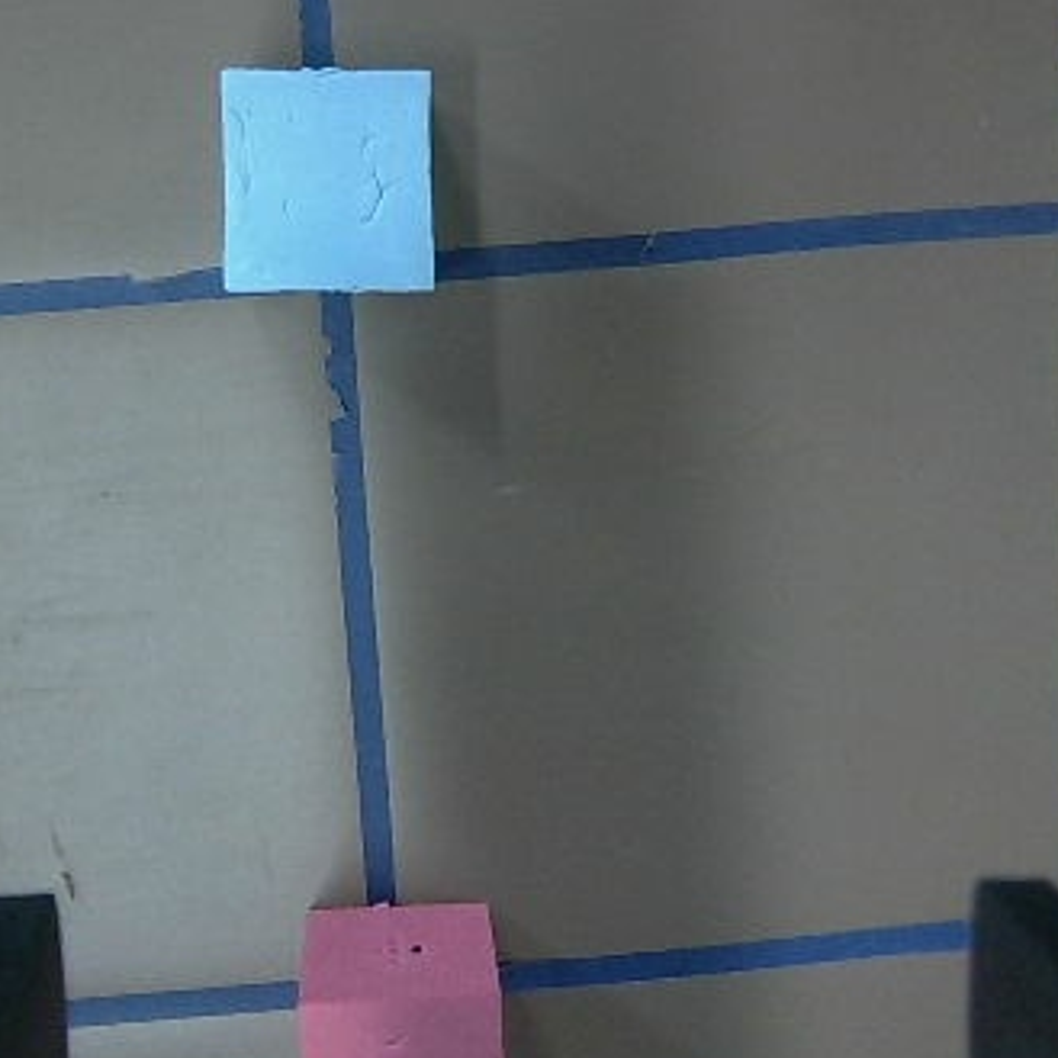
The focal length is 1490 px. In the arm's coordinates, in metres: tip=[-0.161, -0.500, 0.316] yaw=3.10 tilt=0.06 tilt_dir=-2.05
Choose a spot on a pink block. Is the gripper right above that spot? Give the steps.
Pink block: pixel (400, 1004)
Going straight down, the gripper lands at: (412, 506)
Error right in the picture: about -0.009 m
Error up in the picture: about -0.140 m
Picture right, in the arm's axes = (cos(yaw), sin(yaw)) = (cos(3.10), sin(3.10)) = (-0.999, 0.042)
Picture up, in the arm's axes = (-sin(yaw), cos(yaw)) = (-0.042, -0.999)
Move = error right * picture right + error up * picture up = -0.009 * (-0.999, 0.042) + (-0.140) * (-0.042, -0.999) = (0.015, 0.139) m
New position = tip + move = (-0.161, -0.500) + (0.015, 0.139) = (-0.146, -0.361) m
Distance to move = sqrt(0.015^2 + 0.139^2) = 0.140 m
Lined up (within 0.02 m)? 0.140 >= 0.02, so no
